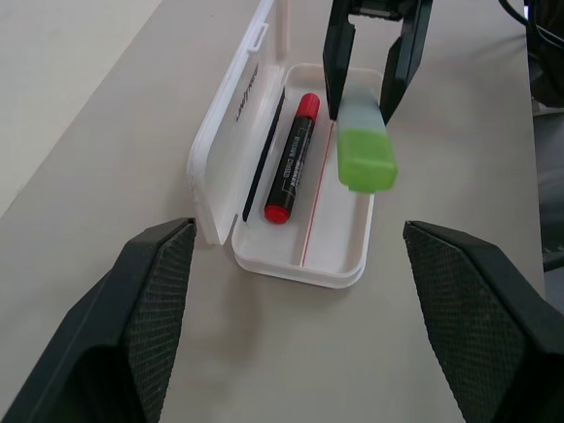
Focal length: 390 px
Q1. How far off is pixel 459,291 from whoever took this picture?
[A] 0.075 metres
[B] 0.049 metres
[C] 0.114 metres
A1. A

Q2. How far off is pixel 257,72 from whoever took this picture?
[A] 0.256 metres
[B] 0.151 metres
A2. A

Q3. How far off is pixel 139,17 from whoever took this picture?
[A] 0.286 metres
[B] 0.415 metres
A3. B

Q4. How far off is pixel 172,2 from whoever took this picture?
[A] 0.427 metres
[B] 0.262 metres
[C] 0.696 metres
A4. A

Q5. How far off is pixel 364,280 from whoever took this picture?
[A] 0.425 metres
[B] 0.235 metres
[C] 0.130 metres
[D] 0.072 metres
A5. B

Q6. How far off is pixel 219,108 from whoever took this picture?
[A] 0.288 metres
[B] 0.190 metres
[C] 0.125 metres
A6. B

